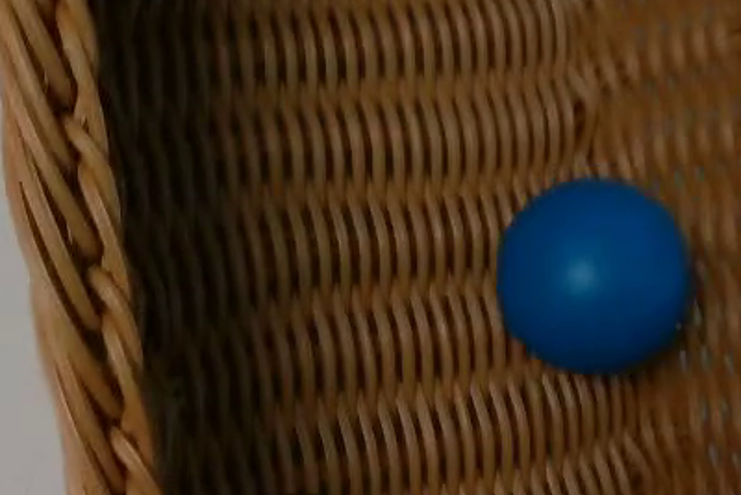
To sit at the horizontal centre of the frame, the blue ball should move left.
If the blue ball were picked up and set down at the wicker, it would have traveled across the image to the left.
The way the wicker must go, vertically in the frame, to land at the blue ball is down.
